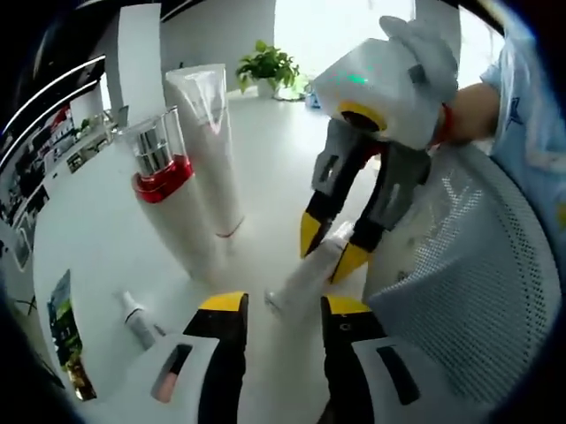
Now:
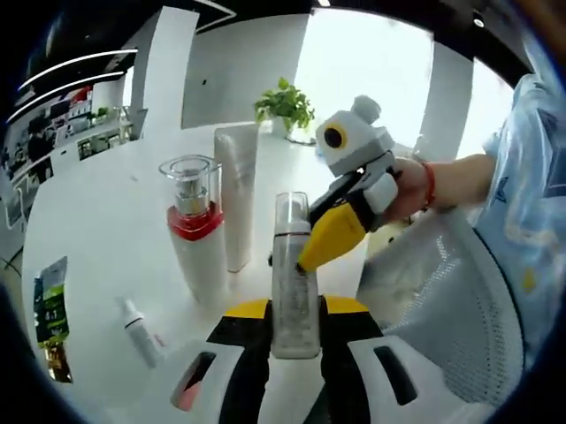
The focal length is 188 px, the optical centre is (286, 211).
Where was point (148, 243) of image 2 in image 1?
[140, 227]
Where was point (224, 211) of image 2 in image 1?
[192, 162]
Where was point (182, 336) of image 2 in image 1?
[182, 319]
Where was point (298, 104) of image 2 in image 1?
[280, 63]
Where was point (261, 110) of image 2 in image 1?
[243, 76]
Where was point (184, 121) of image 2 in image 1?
[168, 106]
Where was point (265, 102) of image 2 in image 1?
[245, 67]
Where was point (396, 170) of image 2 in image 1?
moved
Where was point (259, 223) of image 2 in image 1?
[252, 181]
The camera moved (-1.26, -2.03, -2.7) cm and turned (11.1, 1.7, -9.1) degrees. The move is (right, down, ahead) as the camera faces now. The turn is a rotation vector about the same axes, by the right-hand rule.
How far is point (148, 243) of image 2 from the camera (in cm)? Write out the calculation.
Same point in image 1: (140, 227)
Lens distortion: too large to triangulate
Depth by eye ≈ 23.8 cm
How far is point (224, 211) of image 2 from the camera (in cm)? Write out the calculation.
Same point in image 1: (192, 162)
Lens distortion: too large to triangulate
Depth by eye ≈ 15.1 cm
